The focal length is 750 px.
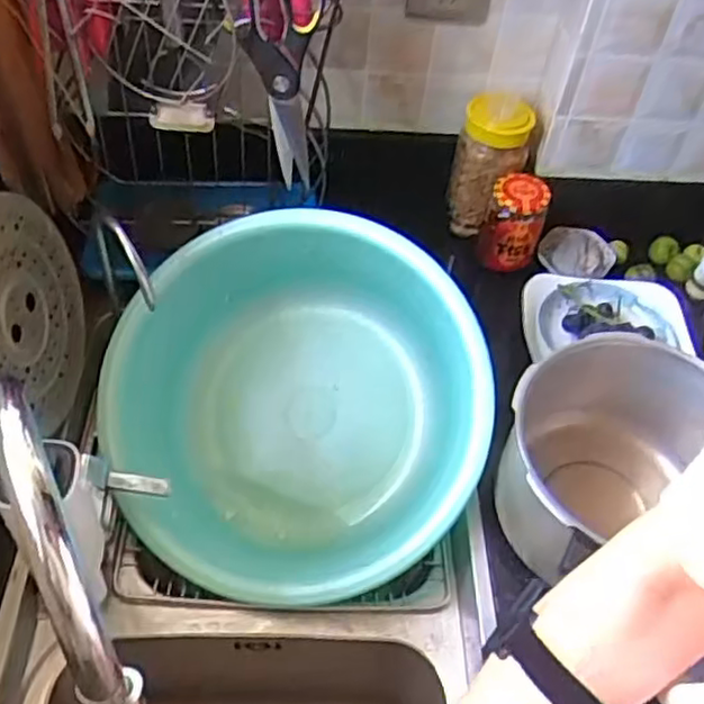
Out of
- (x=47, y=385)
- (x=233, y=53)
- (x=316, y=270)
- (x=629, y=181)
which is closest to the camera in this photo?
(x=233, y=53)

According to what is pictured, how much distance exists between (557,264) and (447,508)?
379 millimetres

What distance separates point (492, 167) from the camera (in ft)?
2.917

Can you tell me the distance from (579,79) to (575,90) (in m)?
0.014

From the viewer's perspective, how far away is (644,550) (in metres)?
0.420

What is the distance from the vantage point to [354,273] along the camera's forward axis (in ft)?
2.628

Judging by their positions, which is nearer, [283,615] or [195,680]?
[283,615]

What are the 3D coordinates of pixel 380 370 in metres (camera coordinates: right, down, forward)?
(0.032, 0.021, 0.839)

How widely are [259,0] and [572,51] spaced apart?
34.8cm

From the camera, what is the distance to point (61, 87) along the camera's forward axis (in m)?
0.681

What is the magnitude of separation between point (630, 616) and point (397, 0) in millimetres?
683

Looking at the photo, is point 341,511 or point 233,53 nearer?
point 233,53

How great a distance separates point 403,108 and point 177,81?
13.05 inches

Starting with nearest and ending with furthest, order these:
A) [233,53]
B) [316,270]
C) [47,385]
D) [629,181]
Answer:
1. [233,53]
2. [47,385]
3. [316,270]
4. [629,181]

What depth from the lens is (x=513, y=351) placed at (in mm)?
1031

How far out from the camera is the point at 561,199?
94.0 cm

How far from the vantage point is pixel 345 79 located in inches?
35.35

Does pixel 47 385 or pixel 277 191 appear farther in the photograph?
pixel 277 191

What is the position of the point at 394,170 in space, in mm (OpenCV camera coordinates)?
(55, -238, 983)

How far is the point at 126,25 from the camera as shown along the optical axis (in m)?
0.650

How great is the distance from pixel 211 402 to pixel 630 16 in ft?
1.938

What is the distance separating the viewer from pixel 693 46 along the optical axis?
0.786 m

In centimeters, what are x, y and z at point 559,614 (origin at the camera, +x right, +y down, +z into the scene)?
(12.2, 15.4, 44.0)
